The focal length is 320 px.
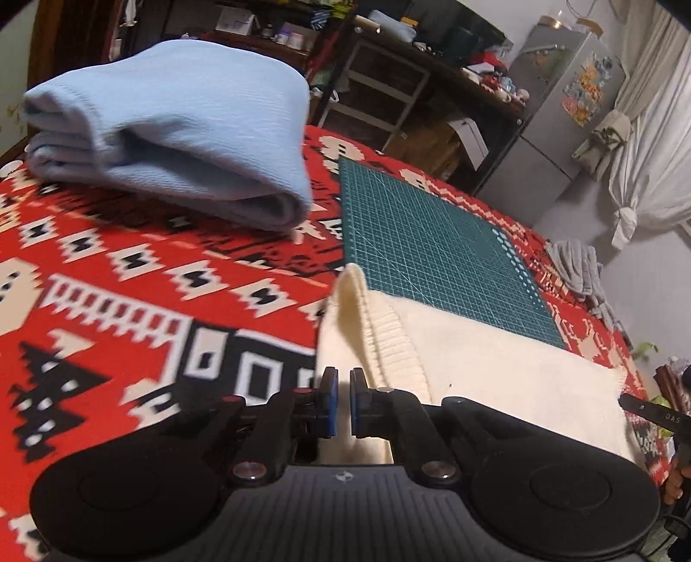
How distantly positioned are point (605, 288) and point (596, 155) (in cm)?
71.8

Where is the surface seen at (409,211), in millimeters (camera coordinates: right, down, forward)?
(75, -106, 361)

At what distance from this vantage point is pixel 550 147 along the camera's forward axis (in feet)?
4.37

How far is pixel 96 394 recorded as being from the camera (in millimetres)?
113

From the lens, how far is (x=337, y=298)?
0.643 feet

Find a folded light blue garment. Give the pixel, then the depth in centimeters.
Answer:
(172, 133), 14.4 centimeters

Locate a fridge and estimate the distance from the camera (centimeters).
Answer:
(561, 117), 118.8 centimeters

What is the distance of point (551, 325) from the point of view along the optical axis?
1.136 ft

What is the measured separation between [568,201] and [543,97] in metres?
0.69

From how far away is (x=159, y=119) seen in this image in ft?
0.44

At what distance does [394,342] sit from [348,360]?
0.03 m

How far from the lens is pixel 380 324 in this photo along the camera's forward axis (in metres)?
0.19

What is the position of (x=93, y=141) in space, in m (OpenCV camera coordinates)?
(-0.140, -0.089, 0.121)

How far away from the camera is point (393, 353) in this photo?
0.18 m

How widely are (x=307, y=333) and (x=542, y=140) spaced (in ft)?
5.81

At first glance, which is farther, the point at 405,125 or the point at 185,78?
the point at 405,125

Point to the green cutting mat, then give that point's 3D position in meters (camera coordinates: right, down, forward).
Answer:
(432, 251), at (0.090, -0.052, 0.321)

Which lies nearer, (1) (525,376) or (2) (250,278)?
(2) (250,278)

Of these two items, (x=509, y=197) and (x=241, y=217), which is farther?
(x=509, y=197)

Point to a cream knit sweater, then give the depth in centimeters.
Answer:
(496, 367), 22.0 centimeters

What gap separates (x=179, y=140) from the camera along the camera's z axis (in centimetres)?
14.6
